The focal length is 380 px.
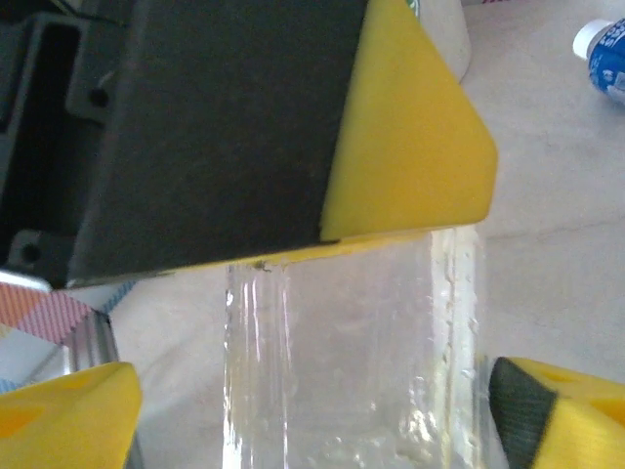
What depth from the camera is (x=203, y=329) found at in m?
0.461

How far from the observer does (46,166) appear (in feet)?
0.203

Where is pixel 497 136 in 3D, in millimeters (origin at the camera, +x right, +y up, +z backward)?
(188, 98, -377)

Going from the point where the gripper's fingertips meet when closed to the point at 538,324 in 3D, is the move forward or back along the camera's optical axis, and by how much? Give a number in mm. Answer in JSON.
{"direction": "forward", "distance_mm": 168}

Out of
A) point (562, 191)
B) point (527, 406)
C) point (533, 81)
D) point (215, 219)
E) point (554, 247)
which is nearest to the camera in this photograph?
point (215, 219)

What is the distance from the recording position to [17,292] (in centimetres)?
59.8

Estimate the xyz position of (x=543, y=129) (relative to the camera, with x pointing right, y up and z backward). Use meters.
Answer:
(0.217, 0.098, -0.351)

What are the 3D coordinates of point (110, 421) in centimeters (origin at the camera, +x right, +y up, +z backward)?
(-4.2, -4.0, -8.1)

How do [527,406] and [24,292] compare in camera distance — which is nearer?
[527,406]

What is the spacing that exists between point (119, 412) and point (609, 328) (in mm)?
276

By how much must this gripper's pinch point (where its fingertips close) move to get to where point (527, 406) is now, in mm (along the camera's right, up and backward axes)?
(44, 0, 15)

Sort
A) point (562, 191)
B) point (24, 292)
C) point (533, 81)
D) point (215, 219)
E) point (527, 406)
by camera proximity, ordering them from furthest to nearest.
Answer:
1. point (24, 292)
2. point (533, 81)
3. point (562, 191)
4. point (527, 406)
5. point (215, 219)

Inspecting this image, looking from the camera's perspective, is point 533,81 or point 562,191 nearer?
point 562,191

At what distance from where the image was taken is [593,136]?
1.046ft

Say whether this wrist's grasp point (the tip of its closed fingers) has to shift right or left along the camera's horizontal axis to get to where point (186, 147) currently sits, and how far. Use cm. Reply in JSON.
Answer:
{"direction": "left", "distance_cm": 1.6}

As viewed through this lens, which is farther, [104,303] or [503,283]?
[104,303]

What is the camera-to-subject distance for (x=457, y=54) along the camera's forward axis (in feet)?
1.441

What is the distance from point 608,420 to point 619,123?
346mm

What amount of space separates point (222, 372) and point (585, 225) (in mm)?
353

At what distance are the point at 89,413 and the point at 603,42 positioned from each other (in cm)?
40.9

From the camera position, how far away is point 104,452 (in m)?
0.079

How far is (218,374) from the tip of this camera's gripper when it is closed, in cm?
34.4

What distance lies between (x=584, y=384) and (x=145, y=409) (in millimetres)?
465

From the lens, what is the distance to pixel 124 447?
8.7cm

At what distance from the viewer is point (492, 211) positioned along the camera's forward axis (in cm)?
33.2

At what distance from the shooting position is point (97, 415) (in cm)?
7.7

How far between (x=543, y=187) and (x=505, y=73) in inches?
6.92
